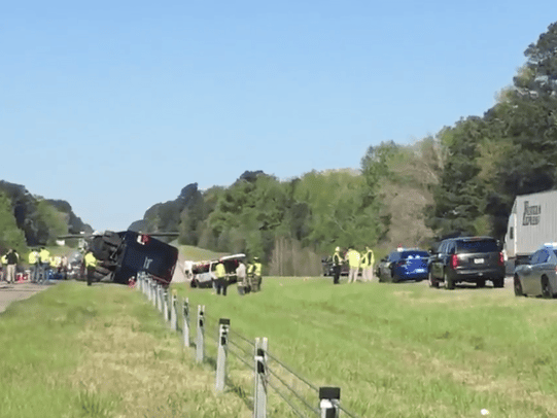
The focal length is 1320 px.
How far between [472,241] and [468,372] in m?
25.0

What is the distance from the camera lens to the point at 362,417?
531 inches

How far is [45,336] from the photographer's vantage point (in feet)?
79.5

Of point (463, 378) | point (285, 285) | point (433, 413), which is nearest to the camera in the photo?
point (433, 413)

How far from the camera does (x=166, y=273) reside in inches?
2369

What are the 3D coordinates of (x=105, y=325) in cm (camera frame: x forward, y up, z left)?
(2807, -249, 369)

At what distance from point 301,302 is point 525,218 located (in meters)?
11.8

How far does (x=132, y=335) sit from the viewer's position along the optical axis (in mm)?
25126

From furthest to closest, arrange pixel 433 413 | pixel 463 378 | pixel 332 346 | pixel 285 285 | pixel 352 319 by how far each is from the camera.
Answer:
1. pixel 285 285
2. pixel 352 319
3. pixel 332 346
4. pixel 463 378
5. pixel 433 413

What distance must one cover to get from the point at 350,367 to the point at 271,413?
6681 mm

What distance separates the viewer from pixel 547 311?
30717 mm

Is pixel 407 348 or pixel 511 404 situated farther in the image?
pixel 407 348

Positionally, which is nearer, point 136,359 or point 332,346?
point 136,359

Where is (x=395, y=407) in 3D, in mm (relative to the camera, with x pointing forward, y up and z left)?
(14667, -2194, -1298)

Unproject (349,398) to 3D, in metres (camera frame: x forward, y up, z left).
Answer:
(15.19, -2.18, -0.81)

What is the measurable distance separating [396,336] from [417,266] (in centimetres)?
2866

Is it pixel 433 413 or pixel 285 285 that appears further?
pixel 285 285

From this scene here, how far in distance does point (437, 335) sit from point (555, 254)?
29.5ft

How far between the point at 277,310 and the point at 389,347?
15312 millimetres

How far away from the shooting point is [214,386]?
16.0 m

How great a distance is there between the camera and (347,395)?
1563 cm

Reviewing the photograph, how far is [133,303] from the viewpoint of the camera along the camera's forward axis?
40.4 metres

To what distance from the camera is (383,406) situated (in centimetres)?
1452
